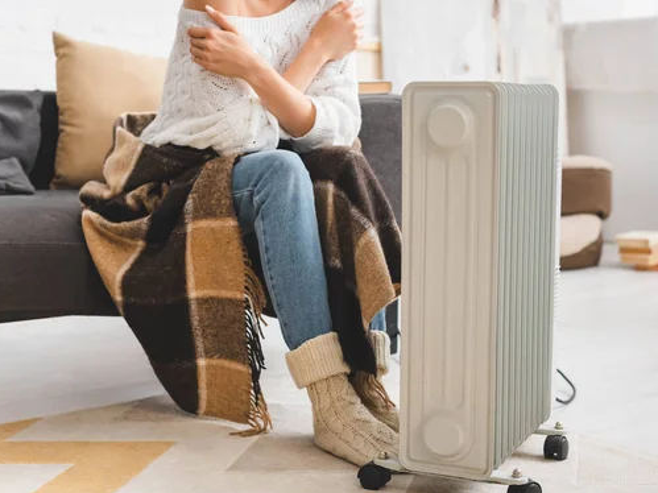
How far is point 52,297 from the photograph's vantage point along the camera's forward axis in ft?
5.82

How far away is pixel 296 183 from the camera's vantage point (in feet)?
5.35

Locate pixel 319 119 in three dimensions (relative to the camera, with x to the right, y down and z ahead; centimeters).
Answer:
(-2, -22, 181)

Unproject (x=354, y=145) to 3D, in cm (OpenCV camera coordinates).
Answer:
(5, -19, 198)

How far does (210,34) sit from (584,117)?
2.70 meters

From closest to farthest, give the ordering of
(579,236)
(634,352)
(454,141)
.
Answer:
(454,141) < (634,352) < (579,236)

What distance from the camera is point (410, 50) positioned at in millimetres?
4249

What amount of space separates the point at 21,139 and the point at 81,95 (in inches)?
6.6

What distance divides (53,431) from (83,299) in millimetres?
231

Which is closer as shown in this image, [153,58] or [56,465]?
[56,465]

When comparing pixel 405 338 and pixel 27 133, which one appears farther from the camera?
pixel 27 133

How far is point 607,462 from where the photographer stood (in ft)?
5.14

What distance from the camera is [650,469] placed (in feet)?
5.03

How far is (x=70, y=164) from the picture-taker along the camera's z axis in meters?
2.37

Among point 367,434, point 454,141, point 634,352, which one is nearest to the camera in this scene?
point 454,141

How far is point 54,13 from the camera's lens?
3.20m

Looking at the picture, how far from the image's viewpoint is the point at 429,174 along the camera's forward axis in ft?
4.33

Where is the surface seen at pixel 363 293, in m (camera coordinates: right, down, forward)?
(0.05, 0.07, 1.64)

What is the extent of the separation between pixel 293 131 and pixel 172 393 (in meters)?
0.50

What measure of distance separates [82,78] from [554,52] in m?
2.21

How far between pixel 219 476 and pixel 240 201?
0.45 m

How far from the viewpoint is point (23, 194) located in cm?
224
